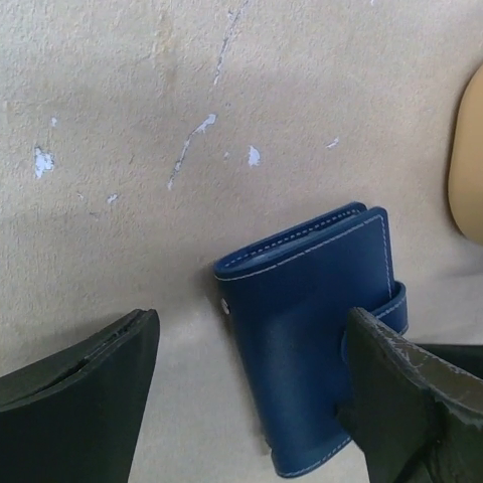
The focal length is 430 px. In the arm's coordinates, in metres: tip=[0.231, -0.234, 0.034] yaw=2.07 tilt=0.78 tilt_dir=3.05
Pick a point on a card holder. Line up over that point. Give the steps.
Card holder: at (312, 272)
Spot straight below the gripper: (235, 307)
Error right in the picture ≈ 0.030 m
Error up in the picture ≈ 0.011 m
Picture right, in the arm's axes = (cos(yaw), sin(yaw)) = (cos(2.07), sin(2.07)) = (-0.479, 0.878)
Picture up, in the arm's axes = (-sin(yaw), cos(yaw)) = (-0.878, -0.479)
Move = error right * picture right + error up * picture up = 0.030 * (-0.479, 0.878) + 0.011 * (-0.878, -0.479) = (-0.024, 0.021) m
Target = tip + move = (0.231, -0.234) + (-0.024, 0.021) = (0.207, -0.213) m
Length of the move = sqrt((-0.024)^2 + 0.021^2) = 0.032 m
Lined up already (within 0.02 m)? 0.032 >= 0.02, so no
